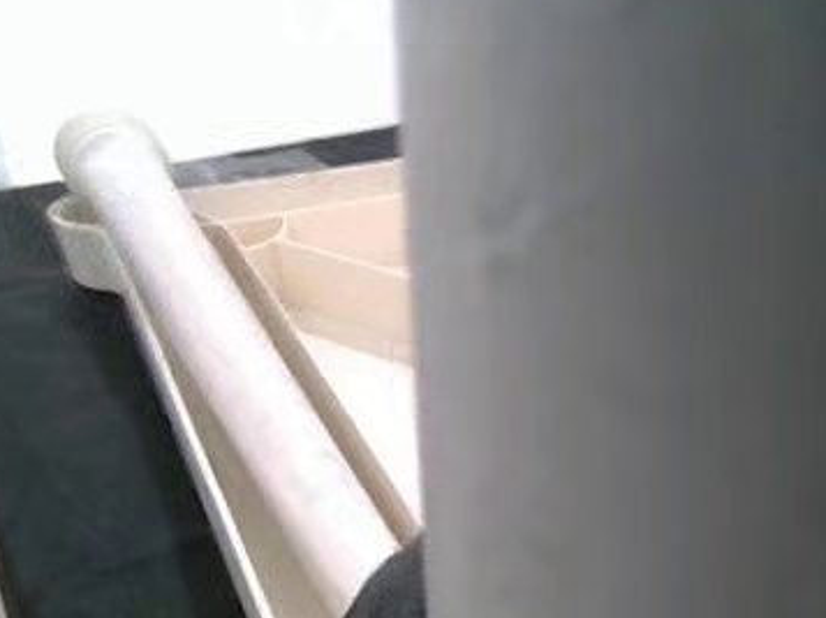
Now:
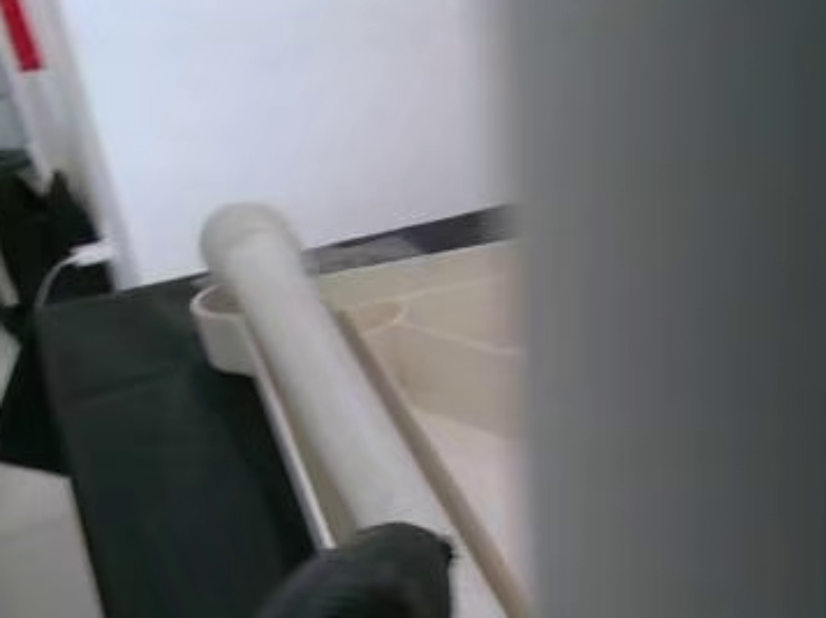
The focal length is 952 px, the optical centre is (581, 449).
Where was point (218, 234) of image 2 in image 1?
[73, 144]
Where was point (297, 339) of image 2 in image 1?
[163, 252]
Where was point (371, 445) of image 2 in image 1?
[238, 365]
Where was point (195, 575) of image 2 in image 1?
[51, 500]
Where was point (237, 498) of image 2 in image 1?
[100, 421]
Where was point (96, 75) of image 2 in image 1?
out of view
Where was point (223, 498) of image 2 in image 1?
[85, 421]
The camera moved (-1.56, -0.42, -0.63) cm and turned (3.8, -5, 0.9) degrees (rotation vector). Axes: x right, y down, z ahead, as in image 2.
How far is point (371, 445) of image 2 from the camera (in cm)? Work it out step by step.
In image 1: (238, 365)
Lens distortion: small
With the camera's turn undone = (238, 365) rotated by (-3.8, 5, -0.9) degrees = (329, 434)
Parallax in x = 329 - 371 = -42 px
Pixels from centre = 329 - 581 = -252 px
Depth = (focal length * move right - pixels from centre * move ahead) / parallax = (952 * (-1.56) - (-252) * (-0.63)) / (-42) = (-1485.12 - 158.76) / (-42) = -1643.88 / (-42) = 39.1 cm
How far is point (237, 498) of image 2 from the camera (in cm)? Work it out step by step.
In image 1: (100, 421)
Lens distortion: small
With the camera's turn undone = (100, 421) rotated by (-3.8, 5, -0.9) degrees = (200, 491)
Parallax in x = 200 - 237 = -37 px
Pixels from centre = 200 - 581 = -381 px
Depth = (focal length * move right - pixels from centre * move ahead) / parallax = (952 * (-1.56) - (-381) * (-0.63)) / (-37) = (-1485.12 - 240.03) / (-37) = -1725.15 / (-37) = 46.6 cm
